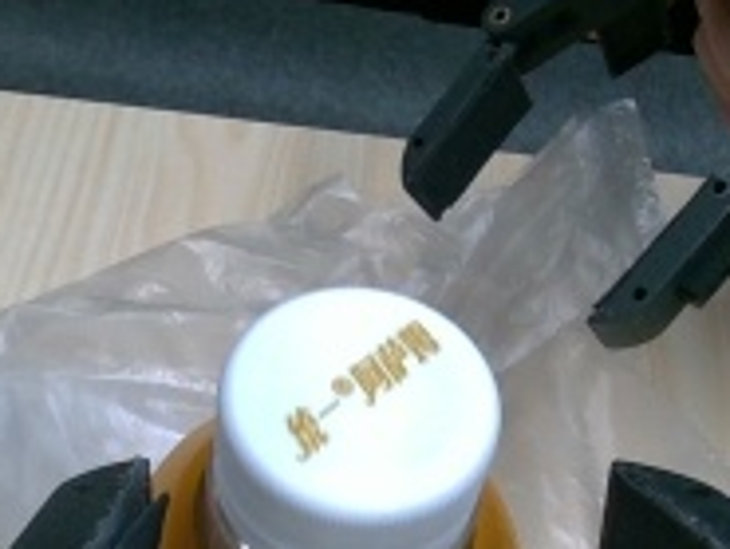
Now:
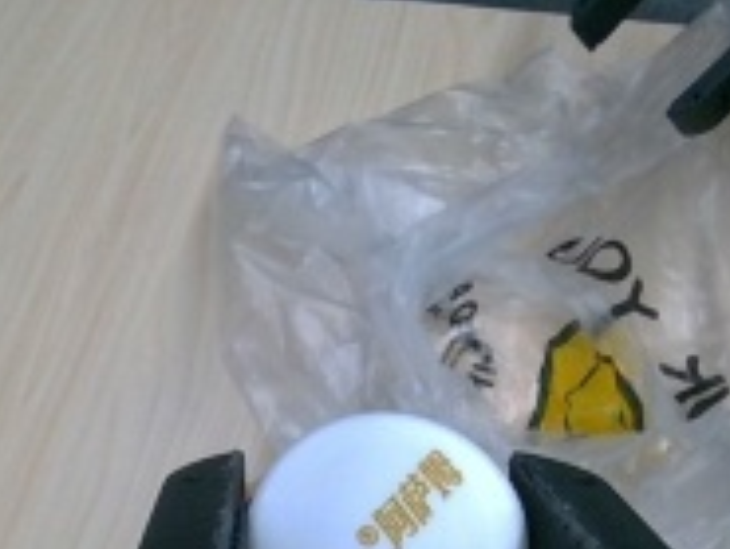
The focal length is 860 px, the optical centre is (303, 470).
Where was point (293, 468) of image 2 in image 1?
moved
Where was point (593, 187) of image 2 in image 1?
hidden
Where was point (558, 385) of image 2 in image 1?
out of view
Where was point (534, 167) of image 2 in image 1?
hidden
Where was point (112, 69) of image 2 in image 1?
out of view
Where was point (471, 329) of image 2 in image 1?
out of view
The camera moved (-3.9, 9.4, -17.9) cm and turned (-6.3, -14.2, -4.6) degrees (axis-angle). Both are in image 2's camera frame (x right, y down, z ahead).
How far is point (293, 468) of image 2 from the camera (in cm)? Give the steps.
Same point in image 1: it moved, so can't triangulate
Estimated depth: about 9.4 cm
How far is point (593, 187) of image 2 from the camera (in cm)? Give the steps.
Same point in image 1: hidden, so can't triangulate
Estimated depth: about 43.1 cm
